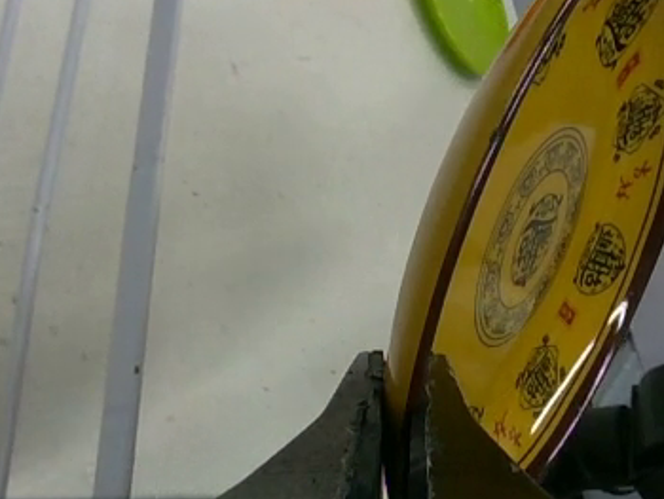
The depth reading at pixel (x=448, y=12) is 59.4cm.
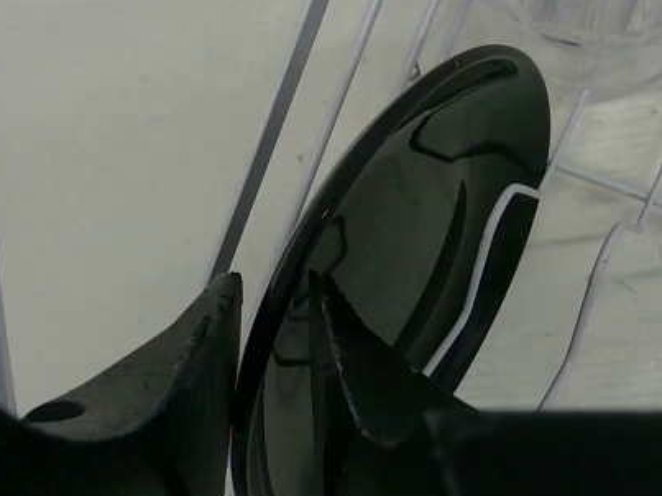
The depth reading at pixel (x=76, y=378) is 32.2cm.
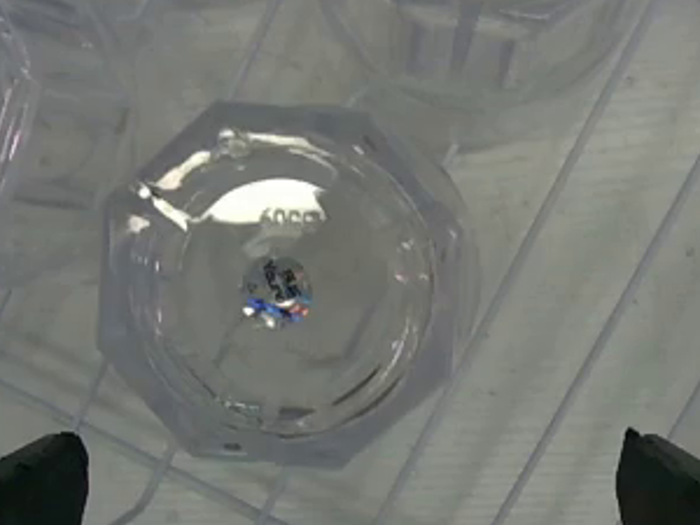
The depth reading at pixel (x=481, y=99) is 20.5cm.
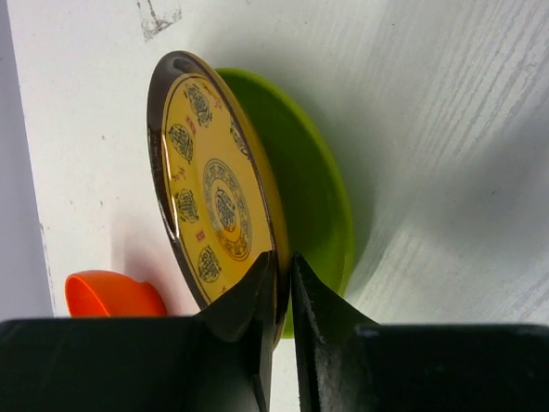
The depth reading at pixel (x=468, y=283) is 14.3cm.
